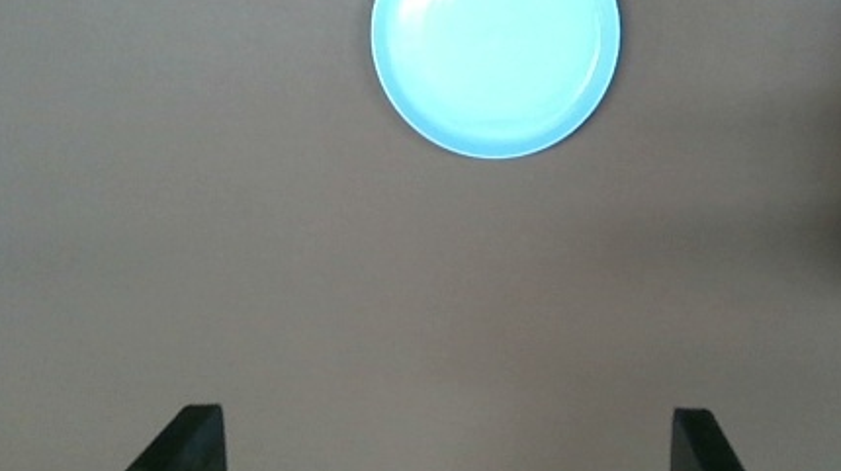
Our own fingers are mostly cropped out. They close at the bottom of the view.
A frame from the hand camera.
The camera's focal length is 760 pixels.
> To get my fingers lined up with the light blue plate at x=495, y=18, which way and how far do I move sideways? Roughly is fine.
Right: 0.01 m
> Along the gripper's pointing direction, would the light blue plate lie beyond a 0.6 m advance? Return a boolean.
False
